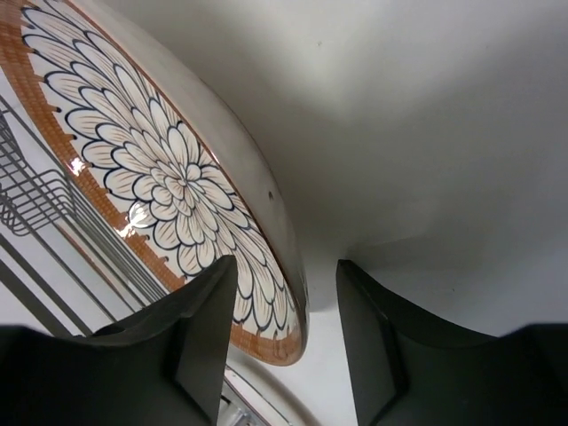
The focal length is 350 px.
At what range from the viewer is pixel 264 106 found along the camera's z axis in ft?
0.387

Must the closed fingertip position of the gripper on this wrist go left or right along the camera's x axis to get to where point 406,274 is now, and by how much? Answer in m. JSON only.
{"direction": "right", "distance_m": 0.044}

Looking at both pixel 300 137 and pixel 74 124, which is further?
pixel 74 124

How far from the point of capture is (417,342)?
0.205 feet

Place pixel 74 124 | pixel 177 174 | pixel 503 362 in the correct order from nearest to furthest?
pixel 503 362 < pixel 177 174 < pixel 74 124

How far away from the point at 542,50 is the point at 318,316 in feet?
0.530

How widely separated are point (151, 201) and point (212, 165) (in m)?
0.105

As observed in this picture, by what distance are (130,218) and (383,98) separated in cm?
21.5

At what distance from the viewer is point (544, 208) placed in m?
0.077

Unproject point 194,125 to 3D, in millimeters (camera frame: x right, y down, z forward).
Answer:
(-23, -22, 84)

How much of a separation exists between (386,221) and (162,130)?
0.116 metres

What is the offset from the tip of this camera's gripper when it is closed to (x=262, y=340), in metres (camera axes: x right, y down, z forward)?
(-0.013, 0.047, 0.045)

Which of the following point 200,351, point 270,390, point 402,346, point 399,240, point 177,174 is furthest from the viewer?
point 270,390

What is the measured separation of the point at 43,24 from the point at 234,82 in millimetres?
91

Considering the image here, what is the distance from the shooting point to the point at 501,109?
7.1 cm

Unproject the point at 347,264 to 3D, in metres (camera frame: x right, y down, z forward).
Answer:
(0.022, 0.018, 0.135)

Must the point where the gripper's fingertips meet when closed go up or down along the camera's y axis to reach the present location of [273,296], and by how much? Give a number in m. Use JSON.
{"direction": "down", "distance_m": 0.020}

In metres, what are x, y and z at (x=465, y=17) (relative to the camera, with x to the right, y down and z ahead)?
(0.033, -0.038, 0.065)

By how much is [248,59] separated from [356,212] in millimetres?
61

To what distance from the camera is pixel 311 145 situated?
11.5cm

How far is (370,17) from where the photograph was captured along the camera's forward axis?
7.7cm

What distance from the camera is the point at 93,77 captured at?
0.174 m

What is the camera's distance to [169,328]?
0.075 meters

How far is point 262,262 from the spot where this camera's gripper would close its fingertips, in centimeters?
3.8

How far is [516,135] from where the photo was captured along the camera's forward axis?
0.072 metres

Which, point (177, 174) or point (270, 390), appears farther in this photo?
point (270, 390)
